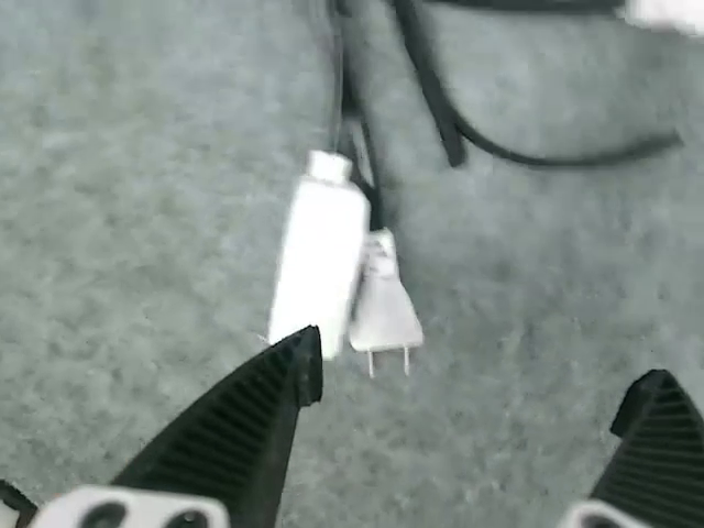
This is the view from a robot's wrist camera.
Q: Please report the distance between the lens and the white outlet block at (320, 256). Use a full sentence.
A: Looking through the camera, the white outlet block at (320, 256) is about 5.3 in away.
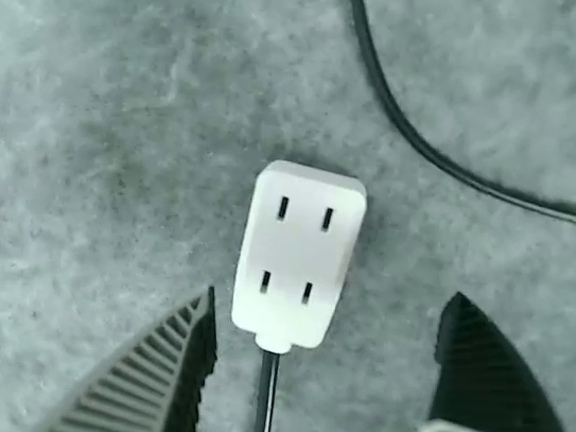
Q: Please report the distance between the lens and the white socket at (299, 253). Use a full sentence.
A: Looking through the camera, the white socket at (299, 253) is about 5.3 in away.
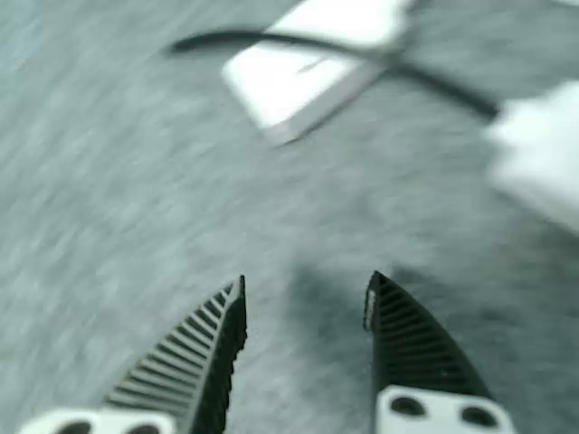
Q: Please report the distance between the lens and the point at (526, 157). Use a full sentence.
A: Looking through the camera, the point at (526, 157) is about 4.1 in away.
